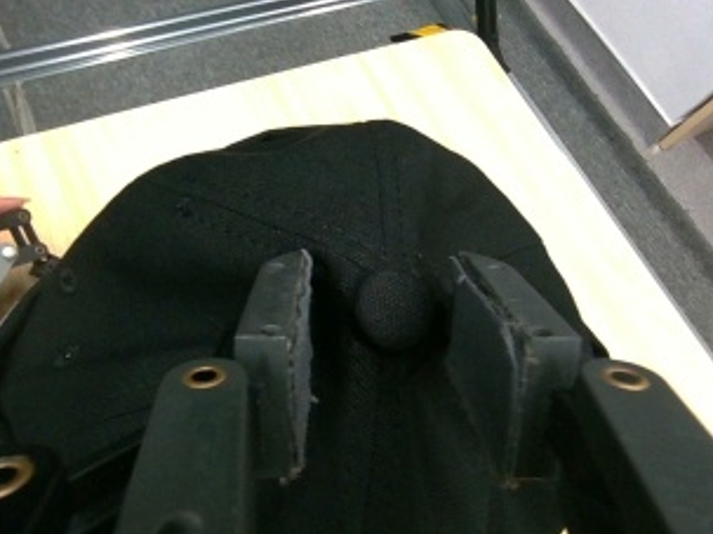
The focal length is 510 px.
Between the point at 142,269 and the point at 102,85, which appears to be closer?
the point at 142,269

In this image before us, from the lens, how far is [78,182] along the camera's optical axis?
0.367 metres

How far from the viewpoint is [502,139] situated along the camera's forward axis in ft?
1.562

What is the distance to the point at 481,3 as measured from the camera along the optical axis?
125.3cm

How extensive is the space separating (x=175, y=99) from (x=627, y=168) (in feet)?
4.118

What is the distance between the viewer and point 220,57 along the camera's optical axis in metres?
1.217

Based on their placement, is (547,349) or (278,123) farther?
(278,123)

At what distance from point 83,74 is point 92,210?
950mm

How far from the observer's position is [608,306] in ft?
1.413

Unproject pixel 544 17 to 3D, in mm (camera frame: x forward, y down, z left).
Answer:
(1479, -721, -542)

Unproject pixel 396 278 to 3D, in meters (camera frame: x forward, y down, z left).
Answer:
(0.107, 0.002, -0.008)

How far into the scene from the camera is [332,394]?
10.7 centimetres

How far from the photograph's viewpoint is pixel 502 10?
4.818 feet

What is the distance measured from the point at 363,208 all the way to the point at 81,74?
48.85 inches

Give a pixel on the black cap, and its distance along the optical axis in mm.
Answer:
(311, 241), 118 mm

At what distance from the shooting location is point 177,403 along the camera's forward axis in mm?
63

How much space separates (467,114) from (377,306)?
1.357ft

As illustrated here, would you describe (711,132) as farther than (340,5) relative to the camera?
Yes
